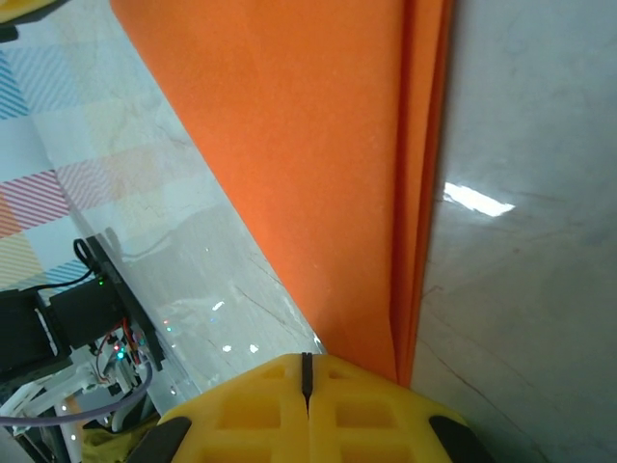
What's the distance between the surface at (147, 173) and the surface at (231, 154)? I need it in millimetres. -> roughly 84 mm
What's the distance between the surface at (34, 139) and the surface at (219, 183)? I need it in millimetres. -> roughly 630 mm
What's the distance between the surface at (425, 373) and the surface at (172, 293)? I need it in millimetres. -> roughly 179 mm
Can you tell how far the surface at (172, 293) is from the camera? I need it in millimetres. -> roughly 215 mm
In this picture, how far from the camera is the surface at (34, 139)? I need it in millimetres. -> roughly 578 mm
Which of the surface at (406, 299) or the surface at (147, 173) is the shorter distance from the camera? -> the surface at (406, 299)
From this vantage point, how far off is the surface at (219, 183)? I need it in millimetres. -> roughly 103 mm
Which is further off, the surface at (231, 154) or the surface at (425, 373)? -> the surface at (231, 154)
